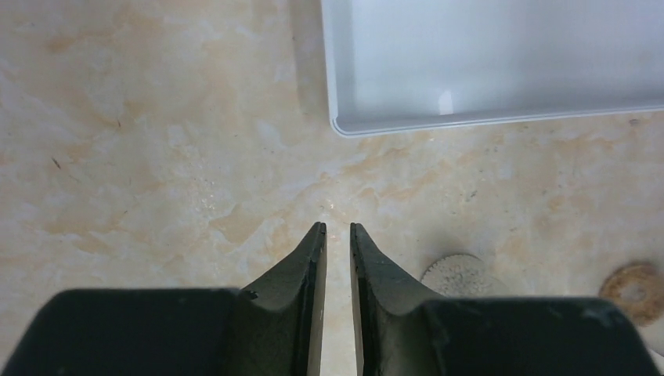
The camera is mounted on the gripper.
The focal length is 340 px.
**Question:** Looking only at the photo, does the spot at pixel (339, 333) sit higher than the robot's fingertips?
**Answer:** no

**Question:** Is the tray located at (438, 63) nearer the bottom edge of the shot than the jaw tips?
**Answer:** no

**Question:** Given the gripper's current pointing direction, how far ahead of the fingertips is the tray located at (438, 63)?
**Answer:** 14.3 centimeters

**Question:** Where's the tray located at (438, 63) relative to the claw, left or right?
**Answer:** right

